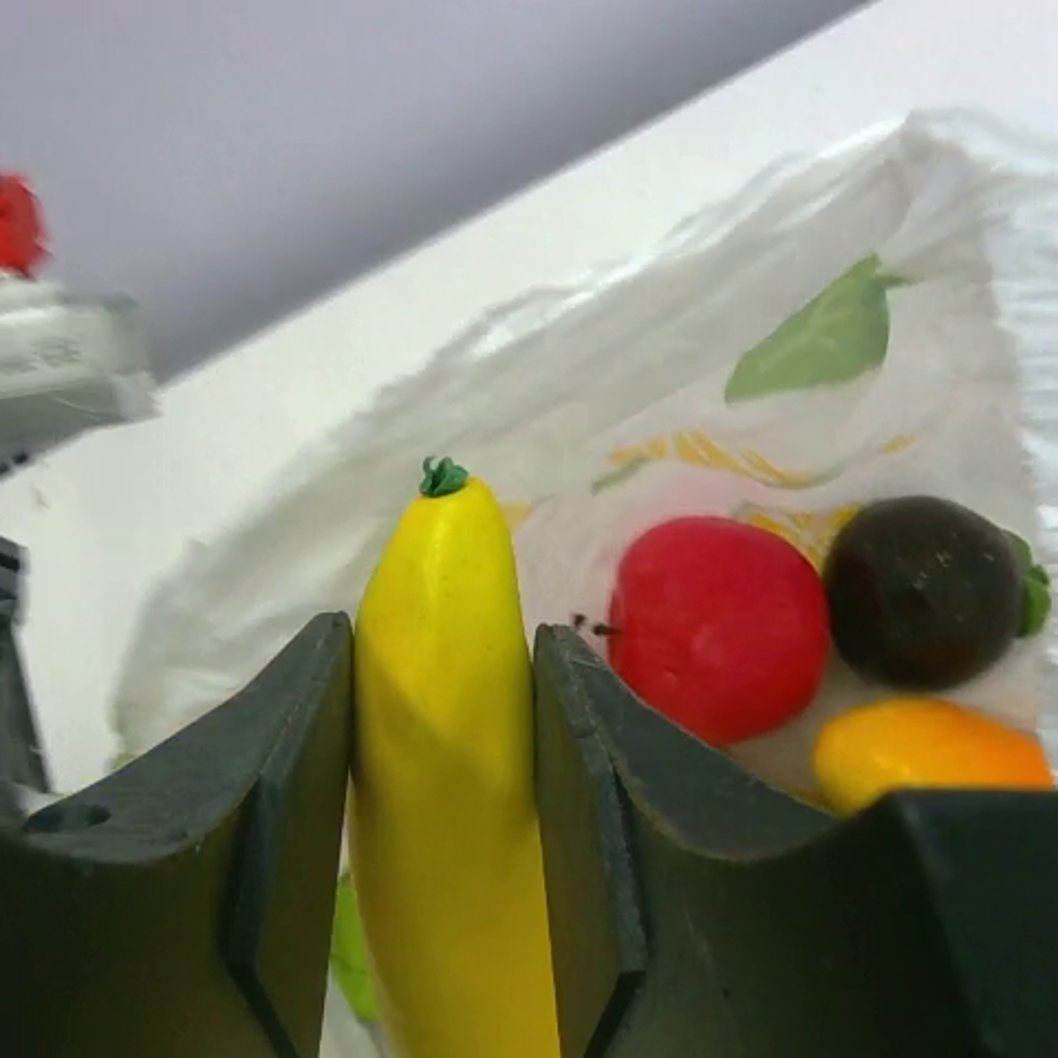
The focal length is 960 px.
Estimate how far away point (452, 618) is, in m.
0.12
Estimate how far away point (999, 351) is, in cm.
40.6
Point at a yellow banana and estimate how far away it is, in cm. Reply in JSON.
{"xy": [446, 827], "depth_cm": 12.4}
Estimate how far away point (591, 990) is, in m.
0.09
